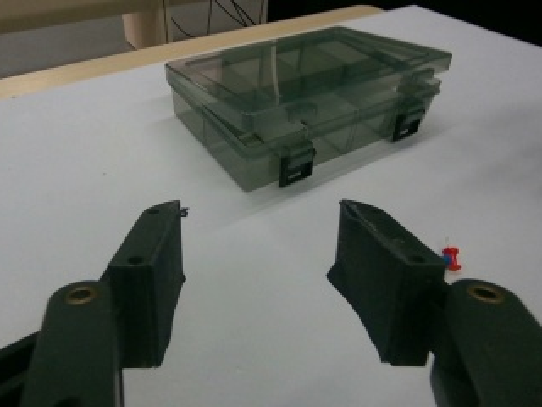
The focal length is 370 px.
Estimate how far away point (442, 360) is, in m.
0.066
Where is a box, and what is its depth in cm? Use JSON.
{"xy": [285, 114], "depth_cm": 27.5}
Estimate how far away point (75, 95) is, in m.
0.364
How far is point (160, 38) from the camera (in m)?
1.740
